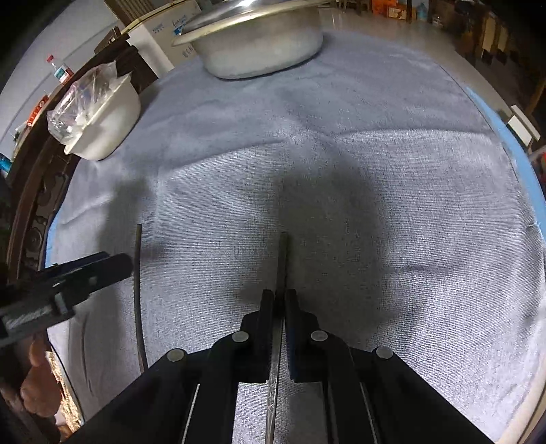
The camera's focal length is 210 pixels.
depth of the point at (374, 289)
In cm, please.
11.4

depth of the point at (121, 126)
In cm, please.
23.7

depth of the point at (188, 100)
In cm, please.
23.1

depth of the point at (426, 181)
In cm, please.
12.2

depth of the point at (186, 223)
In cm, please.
16.2

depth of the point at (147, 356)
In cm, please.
13.8

